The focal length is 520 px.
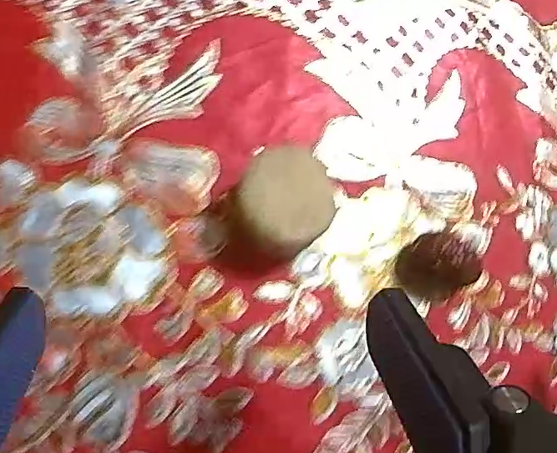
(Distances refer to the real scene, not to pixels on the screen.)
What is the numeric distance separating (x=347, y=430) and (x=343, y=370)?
21 mm

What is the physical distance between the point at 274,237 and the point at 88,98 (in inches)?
3.19

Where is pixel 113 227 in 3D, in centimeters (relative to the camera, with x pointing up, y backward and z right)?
(-0.1, -16.1, -5.3)

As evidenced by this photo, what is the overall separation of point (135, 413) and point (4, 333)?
0.235 ft

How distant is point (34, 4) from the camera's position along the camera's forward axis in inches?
6.54

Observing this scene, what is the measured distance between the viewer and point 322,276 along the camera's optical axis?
6.95 inches

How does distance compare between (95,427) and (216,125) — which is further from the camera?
(216,125)

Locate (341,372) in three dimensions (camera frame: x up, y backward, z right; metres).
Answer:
(-0.050, -0.172, 0.022)

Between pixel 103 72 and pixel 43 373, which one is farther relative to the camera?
pixel 103 72

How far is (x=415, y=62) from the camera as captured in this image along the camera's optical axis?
0.207 metres

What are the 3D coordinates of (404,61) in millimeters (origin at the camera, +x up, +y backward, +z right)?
(68, -205, 55)

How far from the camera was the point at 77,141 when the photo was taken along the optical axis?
0.532ft

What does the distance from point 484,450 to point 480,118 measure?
0.553 ft

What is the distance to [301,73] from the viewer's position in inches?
7.50

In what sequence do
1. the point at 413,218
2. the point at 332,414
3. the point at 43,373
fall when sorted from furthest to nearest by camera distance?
the point at 413,218
the point at 332,414
the point at 43,373

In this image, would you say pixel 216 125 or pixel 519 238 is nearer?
pixel 216 125

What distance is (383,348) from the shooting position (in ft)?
0.370

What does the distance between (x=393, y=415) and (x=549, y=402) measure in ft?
0.264

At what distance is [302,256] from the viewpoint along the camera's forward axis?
0.577 feet

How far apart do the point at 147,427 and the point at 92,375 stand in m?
0.024

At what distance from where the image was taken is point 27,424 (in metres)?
0.141

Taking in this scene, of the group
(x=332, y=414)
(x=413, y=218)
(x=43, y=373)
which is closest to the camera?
(x=43, y=373)

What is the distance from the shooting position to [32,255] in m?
0.151
